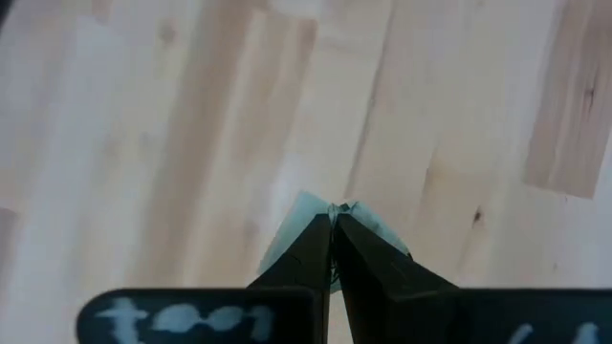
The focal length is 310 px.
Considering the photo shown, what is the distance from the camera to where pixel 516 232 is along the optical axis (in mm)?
179

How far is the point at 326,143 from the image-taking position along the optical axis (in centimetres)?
19.5

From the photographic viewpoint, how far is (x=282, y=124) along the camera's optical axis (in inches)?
7.84

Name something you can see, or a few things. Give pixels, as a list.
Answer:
- wrapper (341,207)

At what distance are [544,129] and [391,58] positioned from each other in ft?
0.325

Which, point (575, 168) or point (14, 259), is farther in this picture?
point (14, 259)

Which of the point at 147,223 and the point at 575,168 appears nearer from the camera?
the point at 575,168

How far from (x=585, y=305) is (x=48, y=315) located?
0.951 feet

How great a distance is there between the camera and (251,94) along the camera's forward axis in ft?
0.665

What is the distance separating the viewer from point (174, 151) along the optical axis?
0.681ft

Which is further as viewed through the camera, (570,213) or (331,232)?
(570,213)

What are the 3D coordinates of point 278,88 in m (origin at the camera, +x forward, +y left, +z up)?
(0.201, 0.019, 0.056)

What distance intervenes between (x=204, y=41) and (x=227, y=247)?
0.456 ft

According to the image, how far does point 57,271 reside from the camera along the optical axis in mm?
214

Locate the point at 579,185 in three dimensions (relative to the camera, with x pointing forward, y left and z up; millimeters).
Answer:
(176, -157, -6)

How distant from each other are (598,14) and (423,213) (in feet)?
0.504

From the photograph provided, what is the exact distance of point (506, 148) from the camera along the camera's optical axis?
7.17 inches

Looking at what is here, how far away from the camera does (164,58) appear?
0.211m
